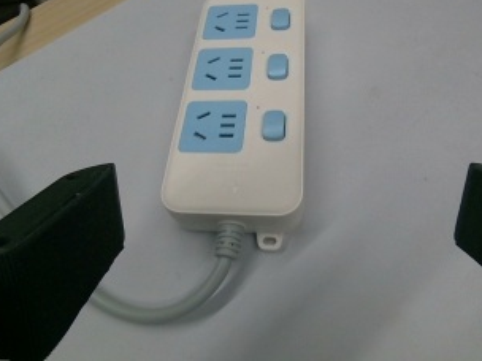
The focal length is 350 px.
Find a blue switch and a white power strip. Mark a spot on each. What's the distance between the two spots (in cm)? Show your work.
Blue switch: at (273, 130), depth ≈ 17.8 cm
White power strip: at (233, 171), depth ≈ 17.1 cm
Gap in the image plane ≈ 2.9 cm
Depth gap = 17.8 - 17.1 = 0.7 cm
Total distance = √(gap in the image plane² + depth gap²) = √(2.9² + 0.7²) = 3.0 cm
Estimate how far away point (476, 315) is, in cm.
15.5
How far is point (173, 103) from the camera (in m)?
0.235
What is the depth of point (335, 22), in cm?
25.7
